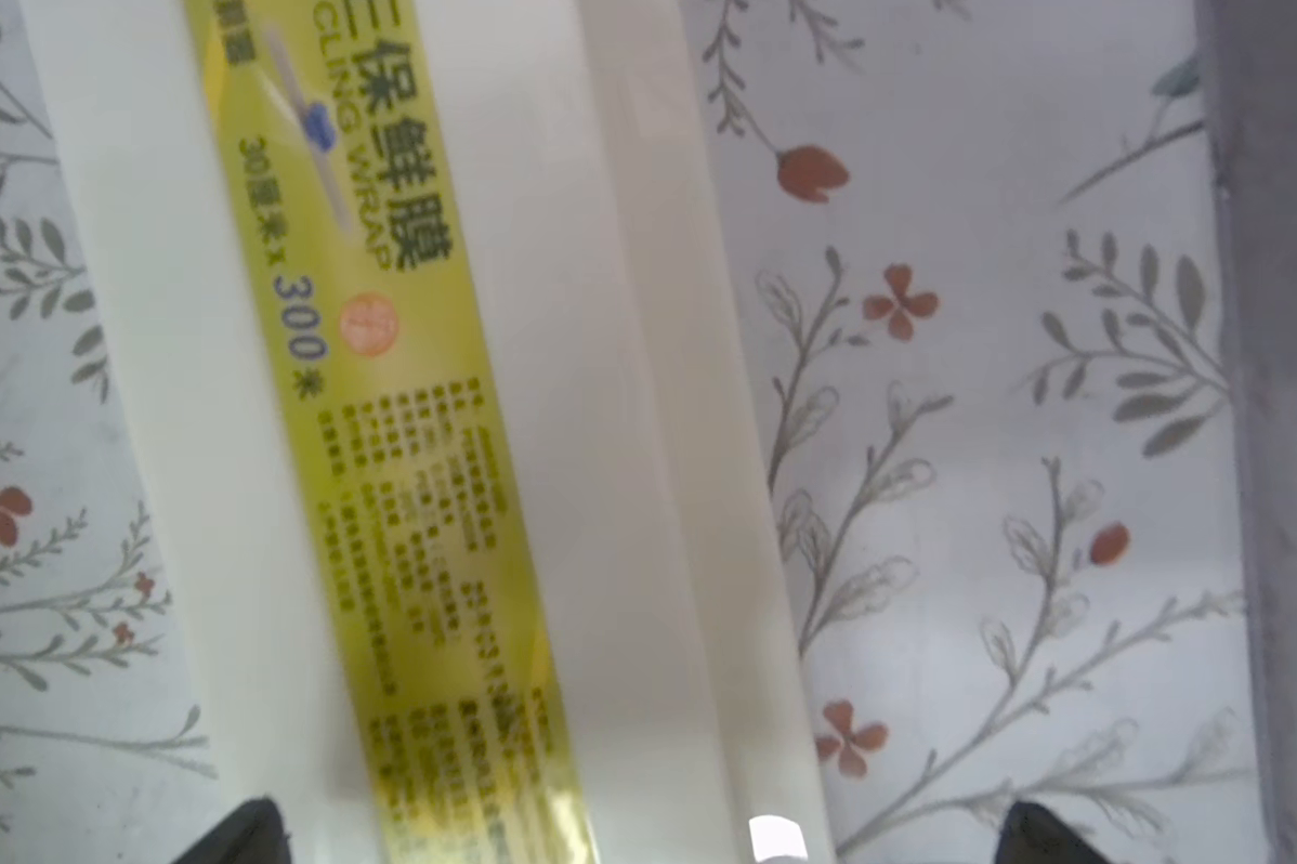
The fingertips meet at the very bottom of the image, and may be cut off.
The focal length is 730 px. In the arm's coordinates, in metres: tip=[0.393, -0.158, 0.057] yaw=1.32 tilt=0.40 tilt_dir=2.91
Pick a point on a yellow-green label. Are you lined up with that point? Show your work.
Yellow-green label: pixel (376, 358)
Going straight down, the gripper lands at: (647, 777)
Gap right in the image: about -0.040 m
Gap up in the image: about 0.060 m
Image right, in the arm's axes = (cos(yaw), sin(yaw)) = (cos(1.32), sin(1.32)) = (0.248, 0.969)
Image up, in the arm's axes = (-sin(yaw), cos(yaw)) = (-0.969, 0.248)
Move = gap right * image right + gap up * image up = -0.040 * (0.248, 0.969) + 0.060 * (-0.969, 0.248) = (-0.068, -0.024) m
Goal = tip + move = (0.393, -0.158) + (-0.068, -0.024) = (0.325, -0.182) m
Distance to move = sqrt((-0.068)^2 + (-0.024)^2) = 0.072 m
Lined up (within 0.02 m)? 0.072 >= 0.02, so no
